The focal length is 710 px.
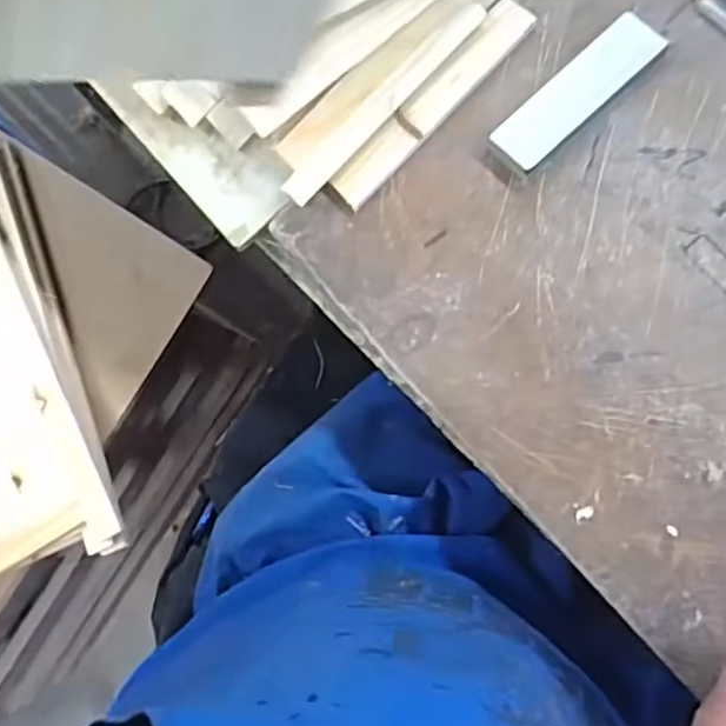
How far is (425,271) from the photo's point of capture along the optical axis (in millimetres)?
421

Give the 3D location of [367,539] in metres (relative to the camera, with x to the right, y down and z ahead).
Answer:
(0.003, 0.122, 0.487)

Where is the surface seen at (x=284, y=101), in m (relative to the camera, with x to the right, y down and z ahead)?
(-0.046, -0.154, 0.415)

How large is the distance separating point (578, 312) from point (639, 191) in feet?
0.264

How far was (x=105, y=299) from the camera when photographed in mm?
760

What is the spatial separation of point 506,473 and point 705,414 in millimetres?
114

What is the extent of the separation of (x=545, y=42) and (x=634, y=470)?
0.855 ft

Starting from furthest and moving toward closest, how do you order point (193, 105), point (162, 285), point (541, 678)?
point (162, 285) > point (193, 105) > point (541, 678)

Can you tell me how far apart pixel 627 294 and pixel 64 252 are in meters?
0.599

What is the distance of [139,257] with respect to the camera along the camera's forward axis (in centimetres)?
76.5

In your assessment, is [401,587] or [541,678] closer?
[541,678]

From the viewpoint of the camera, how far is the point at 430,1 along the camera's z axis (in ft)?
1.374

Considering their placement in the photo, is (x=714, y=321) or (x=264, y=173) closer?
(x=714, y=321)

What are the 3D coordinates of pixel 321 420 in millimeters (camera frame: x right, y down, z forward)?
(-30, 42, 520)

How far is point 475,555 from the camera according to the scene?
1.613 feet

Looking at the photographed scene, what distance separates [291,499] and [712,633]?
270 mm

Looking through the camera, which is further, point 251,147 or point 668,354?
point 251,147

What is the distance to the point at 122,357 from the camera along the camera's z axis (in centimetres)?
74.9

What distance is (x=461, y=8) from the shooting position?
0.418 meters

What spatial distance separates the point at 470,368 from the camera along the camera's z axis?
0.412 m

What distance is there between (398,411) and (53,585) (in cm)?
59.0

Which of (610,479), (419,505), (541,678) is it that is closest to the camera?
(541,678)

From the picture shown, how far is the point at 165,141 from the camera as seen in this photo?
0.456m
